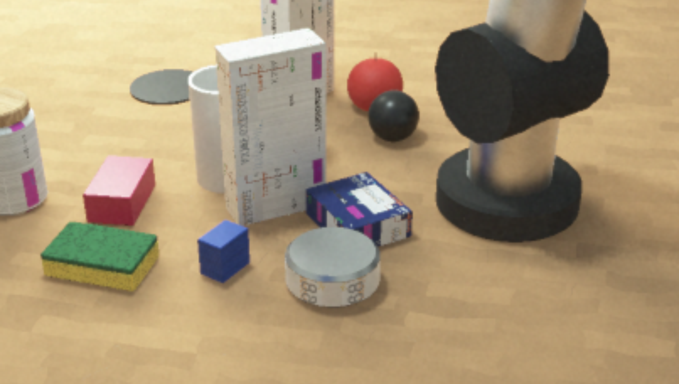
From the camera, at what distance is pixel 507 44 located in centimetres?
92.3

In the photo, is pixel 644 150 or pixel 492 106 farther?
pixel 644 150

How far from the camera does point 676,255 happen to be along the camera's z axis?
98.8 centimetres

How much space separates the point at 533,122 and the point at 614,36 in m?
0.526

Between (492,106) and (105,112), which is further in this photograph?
(105,112)

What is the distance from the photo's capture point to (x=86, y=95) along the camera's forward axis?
1.281 metres

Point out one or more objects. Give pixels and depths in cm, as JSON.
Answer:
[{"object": "box", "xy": [359, 208], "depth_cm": 100.1}, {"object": "coaster", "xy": [162, 86], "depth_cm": 129.1}, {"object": "sponge", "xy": [100, 255], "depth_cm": 93.9}]

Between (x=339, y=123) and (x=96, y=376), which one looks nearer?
(x=96, y=376)

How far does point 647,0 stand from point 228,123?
797mm

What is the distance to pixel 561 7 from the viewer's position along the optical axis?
2.959 feet

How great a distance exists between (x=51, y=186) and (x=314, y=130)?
29.9cm

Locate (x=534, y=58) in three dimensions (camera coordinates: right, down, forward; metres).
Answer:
(0.169, -0.116, 0.928)

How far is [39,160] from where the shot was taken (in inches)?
40.94

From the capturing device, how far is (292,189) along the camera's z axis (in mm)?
1032

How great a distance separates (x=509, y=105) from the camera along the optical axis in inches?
36.30

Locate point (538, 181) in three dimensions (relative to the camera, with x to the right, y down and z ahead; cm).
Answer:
(18.7, -1.0, 100.6)

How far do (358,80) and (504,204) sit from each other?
0.934ft

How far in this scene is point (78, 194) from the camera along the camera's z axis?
3.539ft
